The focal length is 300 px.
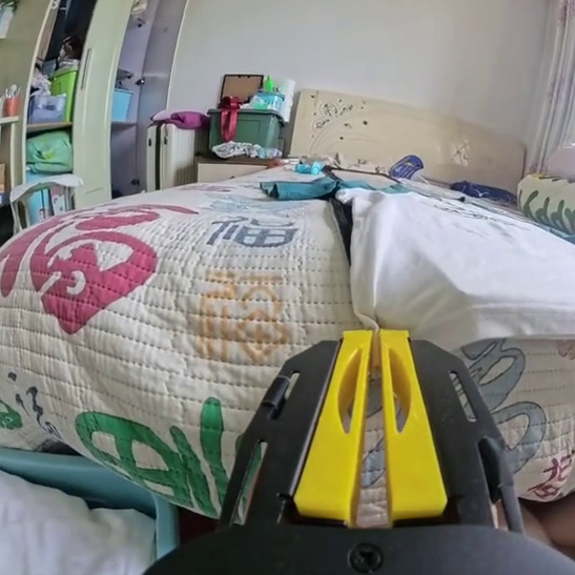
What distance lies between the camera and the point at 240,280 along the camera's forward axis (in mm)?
377

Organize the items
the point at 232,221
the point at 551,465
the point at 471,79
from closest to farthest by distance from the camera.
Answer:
1. the point at 551,465
2. the point at 232,221
3. the point at 471,79

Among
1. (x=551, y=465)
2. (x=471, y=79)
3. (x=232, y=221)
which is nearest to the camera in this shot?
(x=551, y=465)

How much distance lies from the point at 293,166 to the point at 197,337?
116.96 inches

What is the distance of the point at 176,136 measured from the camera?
366.4 centimetres

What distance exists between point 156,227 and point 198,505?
1.323ft

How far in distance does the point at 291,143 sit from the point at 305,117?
43.3cm

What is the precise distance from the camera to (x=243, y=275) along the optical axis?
1.256ft

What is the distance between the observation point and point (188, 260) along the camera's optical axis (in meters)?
0.41

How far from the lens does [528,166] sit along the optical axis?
3278 millimetres

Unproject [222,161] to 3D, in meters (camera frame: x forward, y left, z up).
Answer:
(3.513, 0.846, 1.517)

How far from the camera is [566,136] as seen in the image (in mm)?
2403

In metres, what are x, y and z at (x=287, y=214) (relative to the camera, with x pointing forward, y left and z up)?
(0.631, 0.004, 0.153)

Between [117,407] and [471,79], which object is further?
[471,79]

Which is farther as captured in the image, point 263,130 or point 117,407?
point 263,130

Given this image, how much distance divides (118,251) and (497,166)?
5031mm

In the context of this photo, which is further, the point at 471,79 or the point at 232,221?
the point at 471,79

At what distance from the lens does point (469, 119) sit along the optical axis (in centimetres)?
354.7

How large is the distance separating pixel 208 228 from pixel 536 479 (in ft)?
2.21

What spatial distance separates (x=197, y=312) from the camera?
13.85 inches

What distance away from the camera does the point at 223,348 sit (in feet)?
1.08

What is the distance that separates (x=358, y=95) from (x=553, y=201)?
312.9 cm

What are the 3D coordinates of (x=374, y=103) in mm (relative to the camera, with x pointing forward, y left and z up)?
(3763, -1076, 2697)
